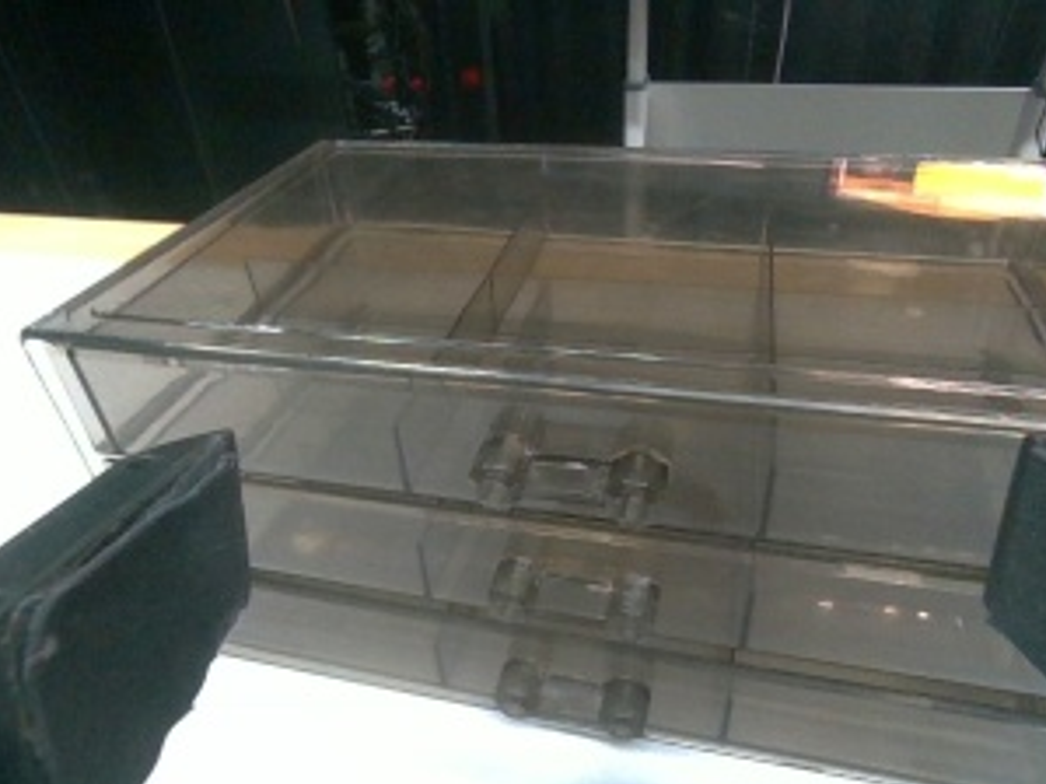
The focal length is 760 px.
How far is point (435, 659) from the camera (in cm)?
19.0
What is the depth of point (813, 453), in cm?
13.0
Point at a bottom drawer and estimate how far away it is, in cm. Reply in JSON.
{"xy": [1026, 761], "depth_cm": 16.0}
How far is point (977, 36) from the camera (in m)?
1.644
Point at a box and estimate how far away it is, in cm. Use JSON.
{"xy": [634, 393], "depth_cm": 13.1}
